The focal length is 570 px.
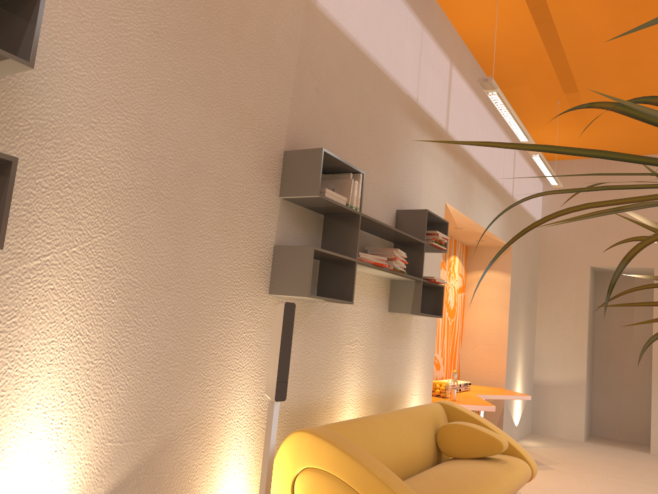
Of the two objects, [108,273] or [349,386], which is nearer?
[108,273]

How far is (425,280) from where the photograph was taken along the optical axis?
4.26m

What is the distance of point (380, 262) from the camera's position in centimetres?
357

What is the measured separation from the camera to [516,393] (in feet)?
22.0

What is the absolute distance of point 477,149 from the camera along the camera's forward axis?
619 cm

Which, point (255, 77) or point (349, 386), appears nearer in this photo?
point (255, 77)

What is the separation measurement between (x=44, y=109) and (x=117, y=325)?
83 cm

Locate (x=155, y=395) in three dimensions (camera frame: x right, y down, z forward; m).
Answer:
(-0.72, 0.62, 2.38)

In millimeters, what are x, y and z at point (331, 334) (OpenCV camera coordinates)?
(14, 549, 3591)

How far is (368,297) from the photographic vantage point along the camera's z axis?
13.2 feet

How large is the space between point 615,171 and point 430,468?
266 inches

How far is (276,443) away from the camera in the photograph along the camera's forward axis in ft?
10.2

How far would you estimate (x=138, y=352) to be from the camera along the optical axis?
7.54ft

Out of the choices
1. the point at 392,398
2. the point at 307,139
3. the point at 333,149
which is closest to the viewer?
the point at 307,139

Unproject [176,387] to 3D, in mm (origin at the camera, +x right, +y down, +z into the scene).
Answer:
(-663, 610, 2476)

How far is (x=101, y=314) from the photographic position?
215 cm

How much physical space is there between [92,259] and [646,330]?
906 centimetres

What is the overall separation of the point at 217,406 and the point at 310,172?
1267 mm

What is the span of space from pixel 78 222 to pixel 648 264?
8362mm

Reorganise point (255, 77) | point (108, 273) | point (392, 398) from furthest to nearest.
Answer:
point (392, 398), point (255, 77), point (108, 273)

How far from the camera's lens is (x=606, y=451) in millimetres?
7751

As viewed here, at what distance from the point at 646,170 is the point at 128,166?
27.5ft

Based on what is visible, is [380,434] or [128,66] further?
[380,434]
